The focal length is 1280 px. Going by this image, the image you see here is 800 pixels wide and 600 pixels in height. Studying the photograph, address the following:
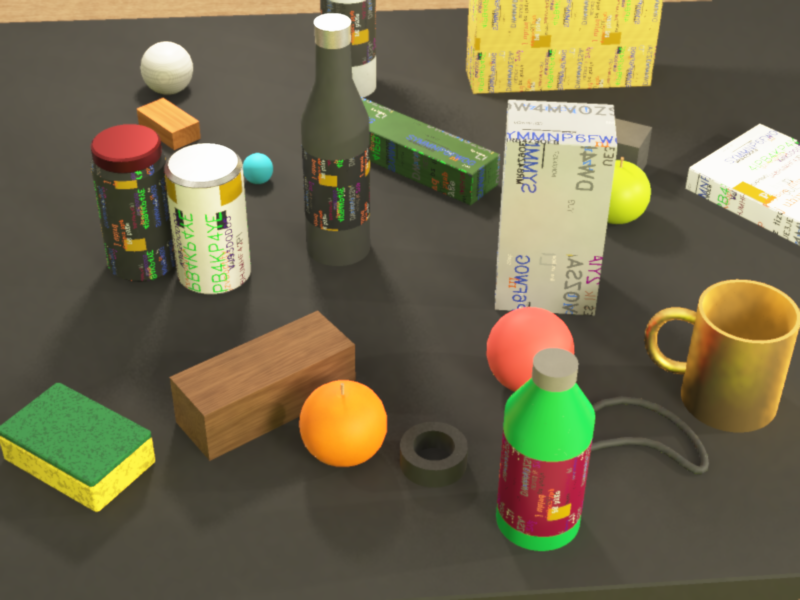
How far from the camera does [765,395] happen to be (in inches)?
39.01

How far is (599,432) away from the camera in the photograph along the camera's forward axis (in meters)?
1.011

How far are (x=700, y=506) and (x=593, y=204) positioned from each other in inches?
10.28

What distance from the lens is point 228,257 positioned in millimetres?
1118

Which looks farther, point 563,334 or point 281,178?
point 281,178

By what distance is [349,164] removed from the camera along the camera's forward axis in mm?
1111

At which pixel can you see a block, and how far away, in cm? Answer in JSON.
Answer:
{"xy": [169, 123], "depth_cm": 133.1}

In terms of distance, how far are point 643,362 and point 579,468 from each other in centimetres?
22.7

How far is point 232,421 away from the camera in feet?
3.200

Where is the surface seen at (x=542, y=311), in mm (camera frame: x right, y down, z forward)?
(114, 9, 1021)

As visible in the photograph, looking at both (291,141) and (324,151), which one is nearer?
(324,151)

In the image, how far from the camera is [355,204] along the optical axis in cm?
114.0

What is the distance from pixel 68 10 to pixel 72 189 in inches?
95.64

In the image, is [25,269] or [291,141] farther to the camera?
[291,141]

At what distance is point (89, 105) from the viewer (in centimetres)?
139.9

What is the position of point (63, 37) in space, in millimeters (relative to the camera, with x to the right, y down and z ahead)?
(-402, -313, 1522)

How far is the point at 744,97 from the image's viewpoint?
1425mm

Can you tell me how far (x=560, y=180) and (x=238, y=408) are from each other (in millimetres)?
318
